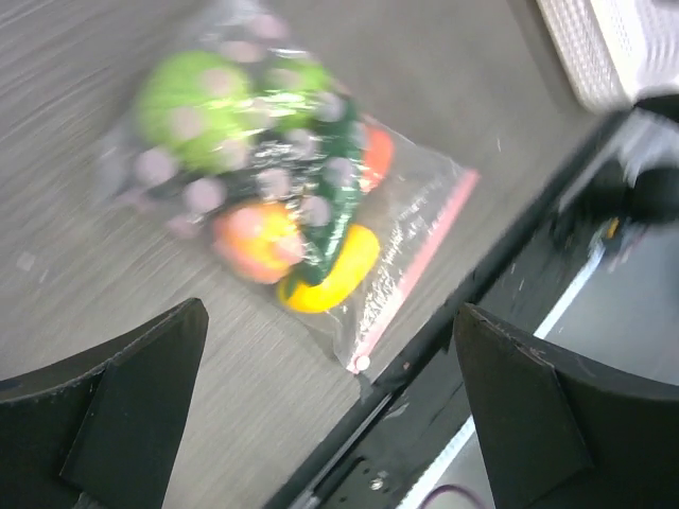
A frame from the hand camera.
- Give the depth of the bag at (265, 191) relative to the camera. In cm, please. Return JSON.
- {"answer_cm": 34.5}
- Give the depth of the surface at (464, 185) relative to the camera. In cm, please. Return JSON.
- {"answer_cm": 46.7}
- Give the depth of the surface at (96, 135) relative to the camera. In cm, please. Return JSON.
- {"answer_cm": 36.8}
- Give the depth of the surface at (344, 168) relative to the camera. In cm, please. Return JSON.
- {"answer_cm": 35.8}
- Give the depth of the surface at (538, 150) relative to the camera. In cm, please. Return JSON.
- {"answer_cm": 59.8}
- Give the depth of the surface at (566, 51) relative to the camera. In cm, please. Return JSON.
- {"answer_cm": 58.8}
